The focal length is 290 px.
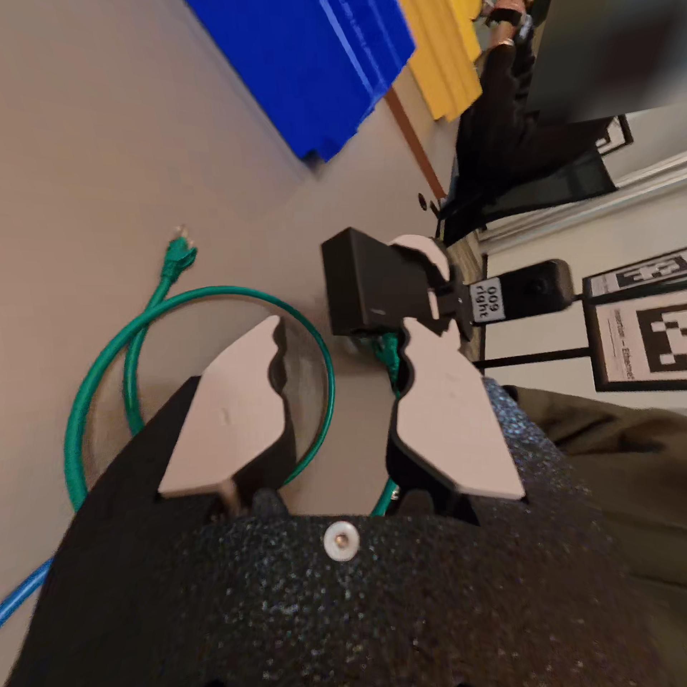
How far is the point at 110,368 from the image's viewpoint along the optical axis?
0.163 m

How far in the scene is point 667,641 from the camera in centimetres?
24.3

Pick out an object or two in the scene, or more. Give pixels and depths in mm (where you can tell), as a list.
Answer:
- green ethernet cord [223, 291]
- blue bin [305, 67]: 243 mm
- yellow bin [438, 55]: 563 mm
- grey table [111, 186]: 179 mm

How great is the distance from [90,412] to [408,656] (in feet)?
0.604

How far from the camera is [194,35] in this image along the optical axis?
0.789ft

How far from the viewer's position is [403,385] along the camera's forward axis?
0.329ft

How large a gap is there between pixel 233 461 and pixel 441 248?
23.3 centimetres

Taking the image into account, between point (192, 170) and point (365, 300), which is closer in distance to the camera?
point (365, 300)

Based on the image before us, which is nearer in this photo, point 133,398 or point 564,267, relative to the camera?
point 133,398

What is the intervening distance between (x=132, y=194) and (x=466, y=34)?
871 mm

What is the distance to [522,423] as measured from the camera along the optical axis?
75 mm

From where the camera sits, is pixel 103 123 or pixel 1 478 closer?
pixel 1 478

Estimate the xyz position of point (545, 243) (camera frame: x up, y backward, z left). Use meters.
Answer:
(1.134, -3.269, -2.291)

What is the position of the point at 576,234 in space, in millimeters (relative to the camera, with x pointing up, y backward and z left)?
(1168, -3089, -2494)

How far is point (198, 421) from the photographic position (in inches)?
2.96

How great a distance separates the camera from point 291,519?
52 millimetres

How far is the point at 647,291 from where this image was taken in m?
0.659

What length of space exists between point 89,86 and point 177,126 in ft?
0.164
